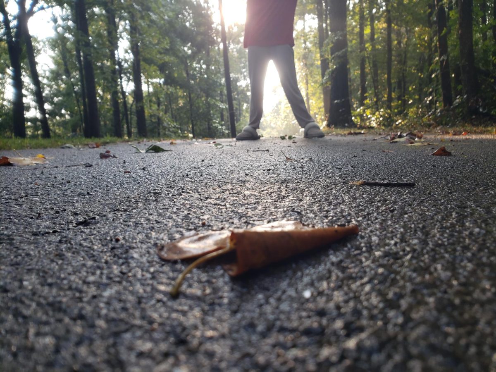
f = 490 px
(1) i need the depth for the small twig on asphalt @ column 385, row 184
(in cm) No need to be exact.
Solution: 62 cm.
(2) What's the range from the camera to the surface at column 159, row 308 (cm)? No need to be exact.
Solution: 45 cm.
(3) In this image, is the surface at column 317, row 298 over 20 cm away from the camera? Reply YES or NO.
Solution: YES.
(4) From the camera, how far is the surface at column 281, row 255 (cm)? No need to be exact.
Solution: 48 cm.
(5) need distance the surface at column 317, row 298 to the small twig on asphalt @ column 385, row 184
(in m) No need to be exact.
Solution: 0.23 m.
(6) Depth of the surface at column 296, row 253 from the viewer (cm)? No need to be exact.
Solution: 49 cm.
